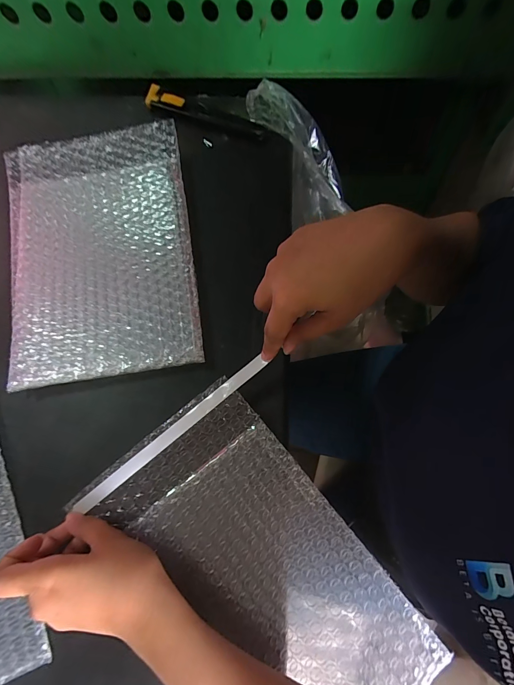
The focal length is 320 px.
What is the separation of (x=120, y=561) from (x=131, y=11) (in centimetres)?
69.7

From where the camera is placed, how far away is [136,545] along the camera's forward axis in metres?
0.25

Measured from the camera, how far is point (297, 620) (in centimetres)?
23.9

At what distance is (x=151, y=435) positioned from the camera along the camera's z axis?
0.29m

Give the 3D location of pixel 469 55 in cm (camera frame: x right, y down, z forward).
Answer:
(37.0, -48.5, 59.1)

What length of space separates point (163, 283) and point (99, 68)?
472 millimetres

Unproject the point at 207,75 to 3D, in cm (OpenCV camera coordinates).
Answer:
(-7.5, -42.0, 58.3)

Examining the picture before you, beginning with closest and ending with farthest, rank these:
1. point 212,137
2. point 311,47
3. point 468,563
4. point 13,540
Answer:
point 468,563 < point 13,540 < point 212,137 < point 311,47

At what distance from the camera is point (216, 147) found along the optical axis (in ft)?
1.45

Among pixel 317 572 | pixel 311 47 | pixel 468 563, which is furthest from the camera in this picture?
pixel 311 47

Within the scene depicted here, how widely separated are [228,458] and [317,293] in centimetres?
17.0

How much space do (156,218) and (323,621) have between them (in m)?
0.43

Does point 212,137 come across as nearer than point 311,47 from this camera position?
Yes

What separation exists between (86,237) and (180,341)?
0.17m

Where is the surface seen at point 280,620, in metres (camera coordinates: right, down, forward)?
(0.020, 0.233, 0.239)

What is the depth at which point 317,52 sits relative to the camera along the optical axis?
0.56 m

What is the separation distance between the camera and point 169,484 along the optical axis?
0.937 ft

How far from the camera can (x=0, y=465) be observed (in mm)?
307

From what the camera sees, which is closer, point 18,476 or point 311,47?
point 18,476

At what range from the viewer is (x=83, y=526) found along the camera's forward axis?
260 mm

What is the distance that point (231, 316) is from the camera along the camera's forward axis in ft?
1.28

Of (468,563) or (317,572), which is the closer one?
(468,563)

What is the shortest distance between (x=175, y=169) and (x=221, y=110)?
0.398ft
